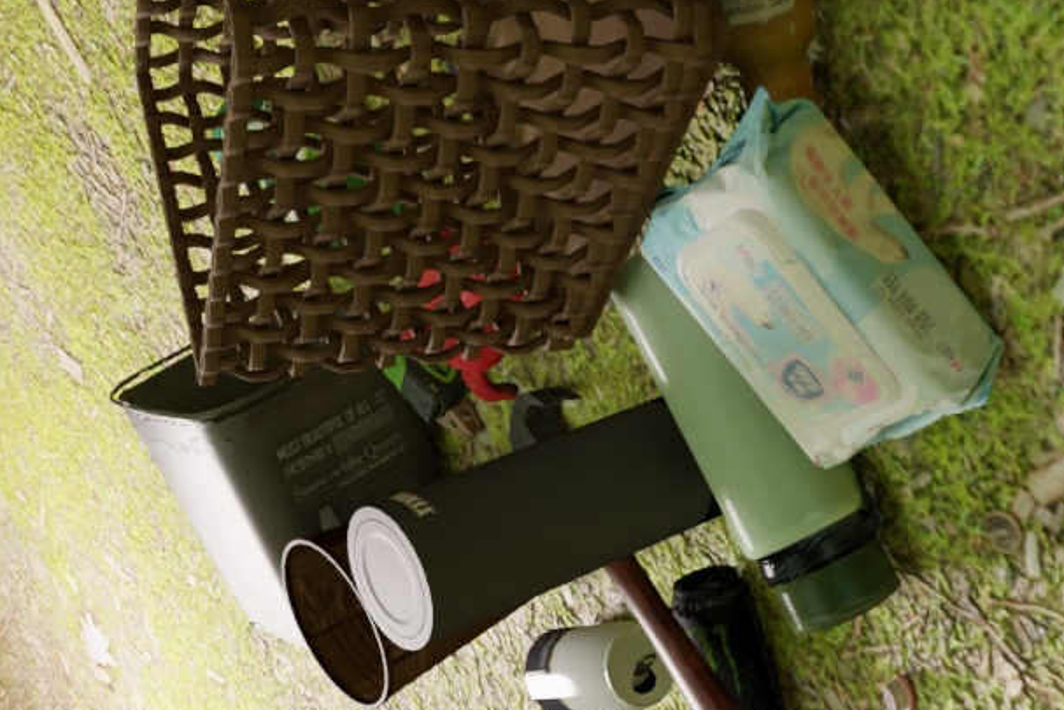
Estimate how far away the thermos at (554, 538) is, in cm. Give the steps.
Edges: (360, 594), (700, 469)
True size across the line of sight ≈ 20.9 cm
Size in the image = √((700 - 360)² + (594 - 469)²) = 362 px
Focal length ≈ 1610 px
Distance from the camera = focal length × true size / size in the image = 1610 × 20.9 / 362 = 93.0 cm
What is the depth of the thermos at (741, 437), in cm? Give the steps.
Edges: (636, 252), (828, 627)
True size across the line of sight ≈ 23.4 cm
Size in the image = √((828 - 636)² + (627 - 252)²) = 421 px
Distance from the camera = focal length × true size / size in the image = 1610 × 23.4 / 421 = 89.5 cm
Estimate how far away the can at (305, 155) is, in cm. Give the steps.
Edges: (207, 130), (405, 205)
True size across the line of sight ≈ 15.4 cm
Size in the image = √((405 - 207)² + (205 - 130)²) = 212 px
Distance from the camera = focal length × true size / size in the image = 1610 × 15.4 / 212 = 117.0 cm
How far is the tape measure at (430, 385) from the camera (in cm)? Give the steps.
Edges: (398, 356), (447, 413)
True size across the line of sight ≈ 5.5 cm
Size in the image = √((447 - 398)² + (413 - 356)²) = 75 px
Distance from the camera = focal length × true size / size in the image = 1610 × 5.5 / 75 = 118.1 cm
